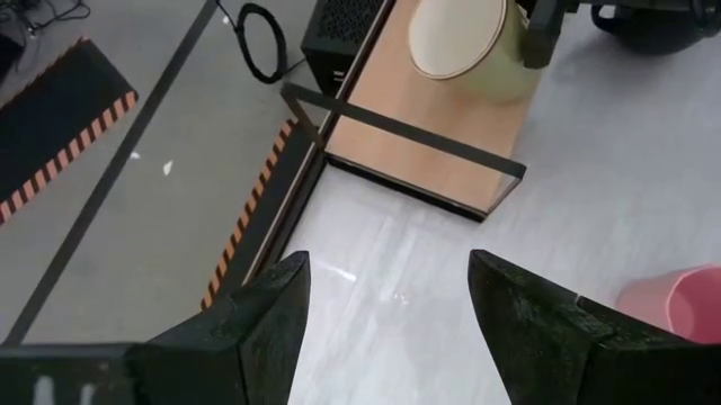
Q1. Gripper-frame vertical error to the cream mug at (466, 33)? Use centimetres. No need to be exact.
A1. It's 9 cm up in the gripper's frame.

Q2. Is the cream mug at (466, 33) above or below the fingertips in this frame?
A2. In the frame, the cream mug at (466, 33) is above the fingertips.

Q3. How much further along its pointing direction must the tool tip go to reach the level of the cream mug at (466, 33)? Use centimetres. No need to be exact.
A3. The cream mug at (466, 33): 24 cm.

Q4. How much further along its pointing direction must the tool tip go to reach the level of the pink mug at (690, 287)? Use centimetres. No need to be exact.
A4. The pink mug at (690, 287): 21 cm.

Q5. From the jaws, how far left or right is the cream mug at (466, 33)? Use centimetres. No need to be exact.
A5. Around 8 cm right.

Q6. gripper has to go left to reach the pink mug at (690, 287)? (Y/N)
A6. N

